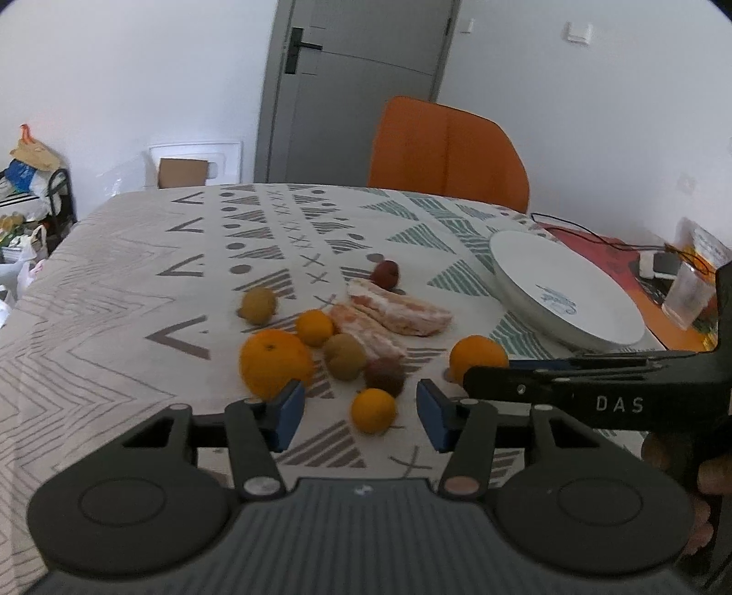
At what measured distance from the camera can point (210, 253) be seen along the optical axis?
285 mm

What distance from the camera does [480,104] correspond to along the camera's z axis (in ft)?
4.14

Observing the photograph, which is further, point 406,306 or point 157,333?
point 406,306

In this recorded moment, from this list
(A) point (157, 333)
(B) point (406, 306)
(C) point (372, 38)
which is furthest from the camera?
(C) point (372, 38)

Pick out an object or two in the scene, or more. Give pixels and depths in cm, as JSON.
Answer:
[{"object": "small orange fruit", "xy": [373, 410], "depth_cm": 17.6}]

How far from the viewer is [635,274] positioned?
539 mm

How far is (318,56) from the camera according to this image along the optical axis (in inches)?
49.01

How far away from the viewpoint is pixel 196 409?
6.58 inches

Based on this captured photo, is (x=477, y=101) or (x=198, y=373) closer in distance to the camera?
(x=198, y=373)

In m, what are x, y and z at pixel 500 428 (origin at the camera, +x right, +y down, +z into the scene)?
(0.039, 0.035, 0.088)

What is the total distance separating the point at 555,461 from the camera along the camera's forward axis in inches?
2.39

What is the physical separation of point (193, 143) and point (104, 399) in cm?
155.8

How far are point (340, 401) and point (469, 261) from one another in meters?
0.24

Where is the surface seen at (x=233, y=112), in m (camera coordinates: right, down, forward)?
(-0.595, -0.889, 1.299)

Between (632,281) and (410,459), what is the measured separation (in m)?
0.61

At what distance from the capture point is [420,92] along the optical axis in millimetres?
1499

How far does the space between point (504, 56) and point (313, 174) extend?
1084 millimetres

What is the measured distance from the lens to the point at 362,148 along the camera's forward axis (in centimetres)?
160.9
